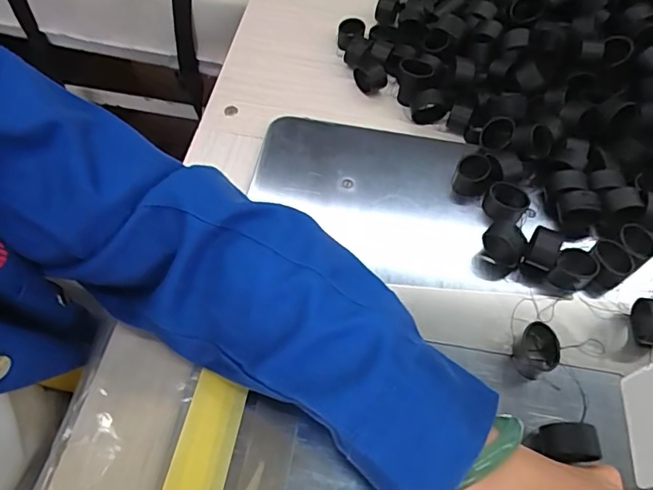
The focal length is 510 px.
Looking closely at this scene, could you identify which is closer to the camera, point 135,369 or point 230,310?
point 230,310

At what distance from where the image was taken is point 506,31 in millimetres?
463

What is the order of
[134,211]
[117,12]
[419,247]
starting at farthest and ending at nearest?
[117,12] → [419,247] → [134,211]

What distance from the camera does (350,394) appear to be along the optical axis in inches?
10.47

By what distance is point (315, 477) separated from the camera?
0.297 m

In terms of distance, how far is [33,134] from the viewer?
249 mm

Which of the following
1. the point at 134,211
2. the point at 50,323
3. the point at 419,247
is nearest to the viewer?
the point at 134,211

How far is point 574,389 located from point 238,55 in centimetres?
40.7

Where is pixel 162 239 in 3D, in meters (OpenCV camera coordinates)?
(-0.095, -0.003, 0.294)

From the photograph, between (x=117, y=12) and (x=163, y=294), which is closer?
(x=163, y=294)

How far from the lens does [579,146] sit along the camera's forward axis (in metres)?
0.418

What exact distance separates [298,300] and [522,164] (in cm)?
23.4

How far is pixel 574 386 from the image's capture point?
0.332 metres

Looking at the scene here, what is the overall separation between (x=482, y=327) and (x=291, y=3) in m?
0.406

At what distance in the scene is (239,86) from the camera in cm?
47.7

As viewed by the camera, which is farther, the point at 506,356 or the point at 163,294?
the point at 506,356

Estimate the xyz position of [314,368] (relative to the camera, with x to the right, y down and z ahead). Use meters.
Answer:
(-0.007, 0.065, 0.270)

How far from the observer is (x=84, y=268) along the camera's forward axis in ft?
0.971

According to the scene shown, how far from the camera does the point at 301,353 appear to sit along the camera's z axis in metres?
0.274

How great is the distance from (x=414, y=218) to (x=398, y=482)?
208 millimetres

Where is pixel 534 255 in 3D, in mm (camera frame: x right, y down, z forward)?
(151, 8, 371)

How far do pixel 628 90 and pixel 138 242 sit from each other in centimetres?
41.9

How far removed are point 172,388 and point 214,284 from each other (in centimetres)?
8.1
